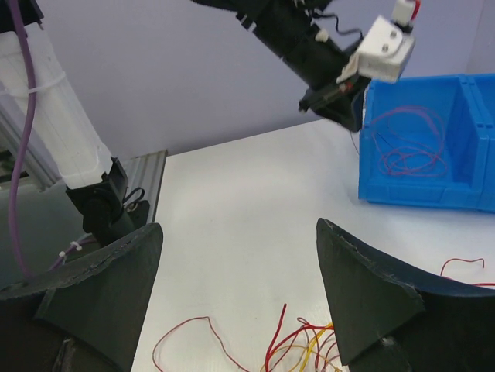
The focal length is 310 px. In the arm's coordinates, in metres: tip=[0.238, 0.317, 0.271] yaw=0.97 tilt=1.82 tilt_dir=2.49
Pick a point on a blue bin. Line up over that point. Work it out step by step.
Blue bin: pixel (452, 184)
Going straight down, the gripper lands: below the image
Gap right in the image: about 0.252 m
Gap up in the image: about 0.220 m
Image right, in the arm's axes = (cos(yaw), sin(yaw)) = (cos(0.97), sin(0.97)) = (0.565, 0.825)
Image up, in the arm's axes = (-sin(yaw), cos(yaw)) = (-0.825, 0.565)
Move = gap right * image right + gap up * image up = 0.252 * (0.565, 0.825) + 0.220 * (-0.825, 0.565) = (-0.039, 0.332) m
Target = tip + move = (0.238, 0.317) + (-0.039, 0.332) = (0.199, 0.649) m
Distance to move = sqrt((-0.039)^2 + 0.332^2) = 0.334 m
Already lined up (within 0.02 m)? 0.334 >= 0.02, so no
